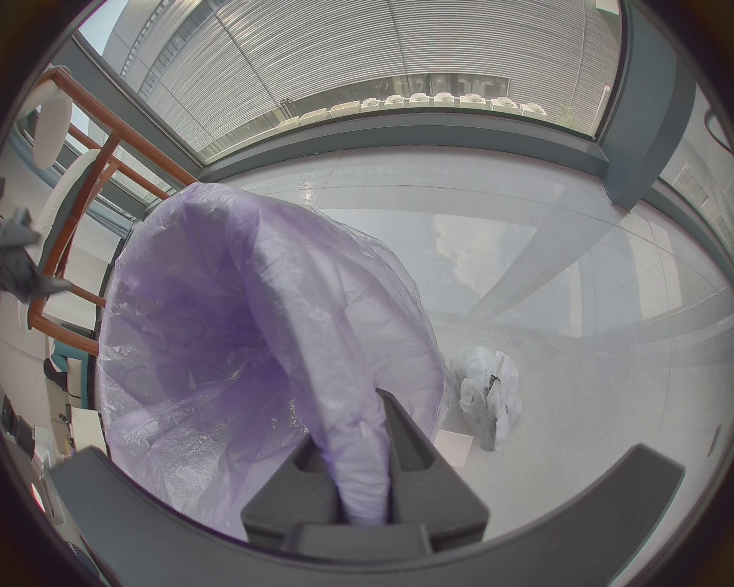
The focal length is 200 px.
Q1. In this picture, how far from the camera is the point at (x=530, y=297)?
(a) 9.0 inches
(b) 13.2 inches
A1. (a) 9.0 inches

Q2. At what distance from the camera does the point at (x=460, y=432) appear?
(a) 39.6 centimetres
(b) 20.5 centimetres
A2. (b) 20.5 centimetres

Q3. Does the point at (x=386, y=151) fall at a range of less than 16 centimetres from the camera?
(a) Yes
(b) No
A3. (b) No

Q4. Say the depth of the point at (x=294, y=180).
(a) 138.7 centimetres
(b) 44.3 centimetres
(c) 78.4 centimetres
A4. (b) 44.3 centimetres

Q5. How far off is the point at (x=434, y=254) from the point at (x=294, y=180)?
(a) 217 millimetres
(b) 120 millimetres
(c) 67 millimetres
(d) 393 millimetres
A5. (d) 393 millimetres

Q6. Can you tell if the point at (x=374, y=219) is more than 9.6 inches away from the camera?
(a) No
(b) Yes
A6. (b) Yes

